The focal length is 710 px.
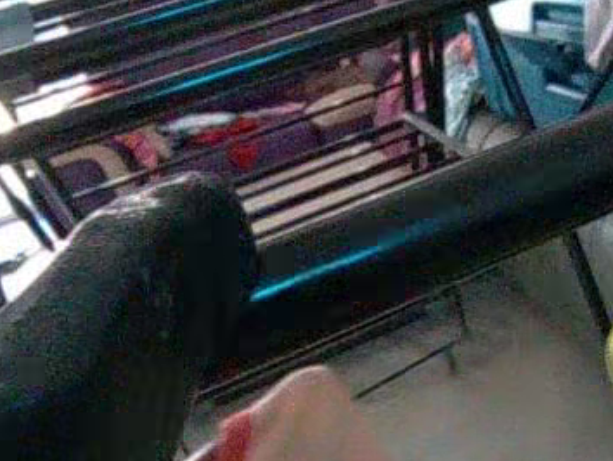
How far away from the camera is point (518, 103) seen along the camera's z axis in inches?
31.39

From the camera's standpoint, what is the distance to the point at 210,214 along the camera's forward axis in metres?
0.094

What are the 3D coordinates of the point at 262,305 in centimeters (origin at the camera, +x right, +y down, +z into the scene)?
(-0.6, 1.1, 11.1)

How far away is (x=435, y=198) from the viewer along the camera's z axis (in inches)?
4.61

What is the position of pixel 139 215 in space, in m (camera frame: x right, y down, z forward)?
(-0.018, -0.002, 0.082)

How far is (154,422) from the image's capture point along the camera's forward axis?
0.078m

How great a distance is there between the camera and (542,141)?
0.121 metres

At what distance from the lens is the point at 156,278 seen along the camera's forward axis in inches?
2.99

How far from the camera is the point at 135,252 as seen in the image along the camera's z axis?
0.244 feet

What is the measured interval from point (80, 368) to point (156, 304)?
0.49 inches

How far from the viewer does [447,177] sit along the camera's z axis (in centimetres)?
12.0

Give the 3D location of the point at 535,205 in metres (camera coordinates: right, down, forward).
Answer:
(0.039, -0.004, 0.117)

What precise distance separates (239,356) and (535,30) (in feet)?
2.762

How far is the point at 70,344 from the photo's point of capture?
6.5 centimetres
